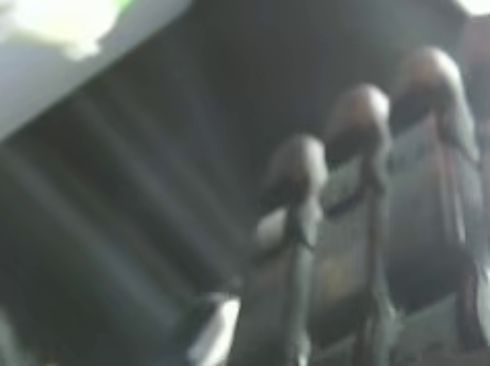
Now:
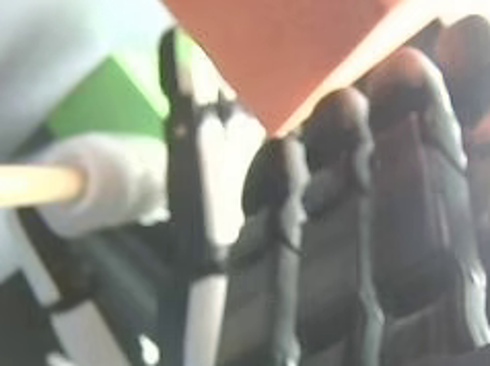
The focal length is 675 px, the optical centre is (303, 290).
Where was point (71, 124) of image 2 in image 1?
out of view
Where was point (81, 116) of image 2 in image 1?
out of view
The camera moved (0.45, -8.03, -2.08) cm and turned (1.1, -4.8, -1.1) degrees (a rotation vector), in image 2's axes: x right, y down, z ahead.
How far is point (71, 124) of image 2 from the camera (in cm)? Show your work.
In image 1: out of view, so can't triangulate
Estimated depth: about 39.8 cm
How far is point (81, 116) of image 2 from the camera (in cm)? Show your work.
In image 1: out of view, so can't triangulate
Estimated depth: about 39.7 cm
